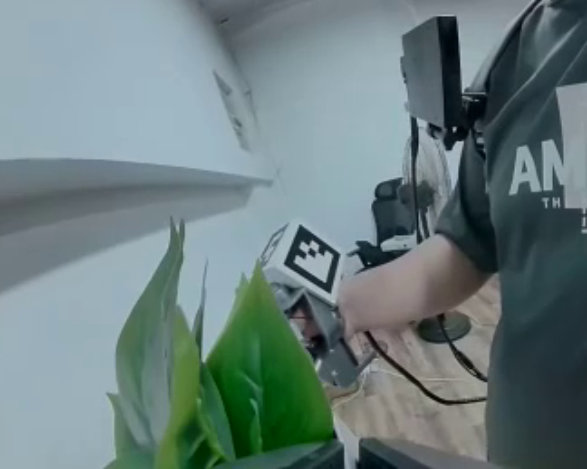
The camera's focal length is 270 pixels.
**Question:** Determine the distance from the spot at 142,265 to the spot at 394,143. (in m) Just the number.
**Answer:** 2.352

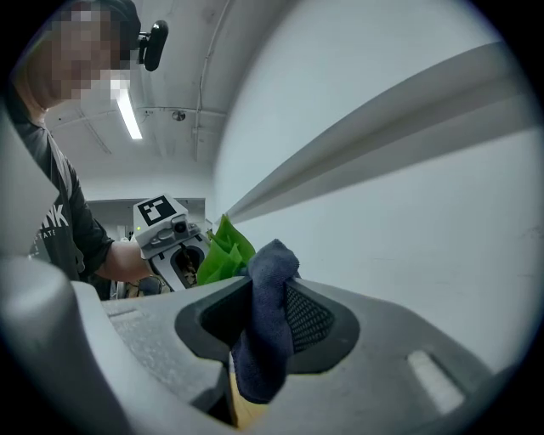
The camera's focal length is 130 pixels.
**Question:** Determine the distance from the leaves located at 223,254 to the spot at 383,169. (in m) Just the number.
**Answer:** 0.499

